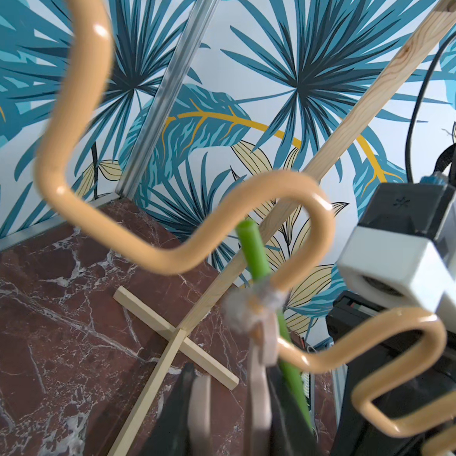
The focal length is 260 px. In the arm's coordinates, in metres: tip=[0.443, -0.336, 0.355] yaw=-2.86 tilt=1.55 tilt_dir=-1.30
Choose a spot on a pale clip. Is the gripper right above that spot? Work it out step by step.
Pale clip: pixel (261, 353)
Going straight down, the gripper lands at: (227, 369)
Gap right in the image ~ 0.002 m
Gap up in the image ~ -0.004 m
Image right, in the arm's axes = (cos(yaw), sin(yaw)) = (cos(-2.86), sin(-2.86)) = (-0.961, -0.278)
Image up, in the arm's axes = (-sin(yaw), cos(yaw)) = (0.278, -0.961)
Move = gap right * image right + gap up * image up = 0.002 * (-0.961, -0.278) + (-0.004) * (0.278, -0.961) = (-0.003, 0.003) m
New position = tip + move = (0.443, -0.336) + (-0.003, 0.003) = (0.440, -0.333) m
Distance to move = sqrt((-0.003)**2 + 0.003**2) = 0.004 m
Lined up (within 0.02 m)? 0.004 < 0.02, so yes
